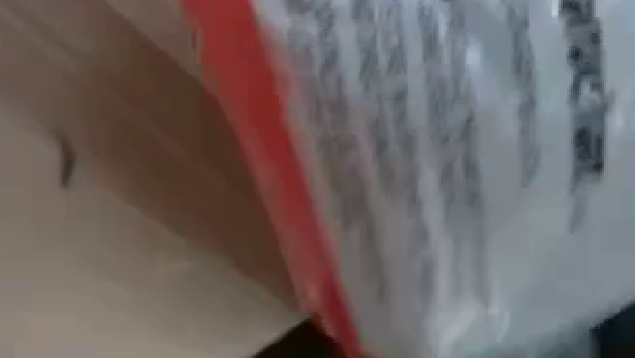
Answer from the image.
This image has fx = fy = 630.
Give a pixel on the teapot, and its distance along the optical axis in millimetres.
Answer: There isn't a teapot in this view.
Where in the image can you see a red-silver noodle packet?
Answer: (591, 169)
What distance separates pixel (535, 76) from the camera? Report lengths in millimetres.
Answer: 60 millimeters.
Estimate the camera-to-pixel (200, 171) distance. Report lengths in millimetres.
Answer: 98 millimeters.
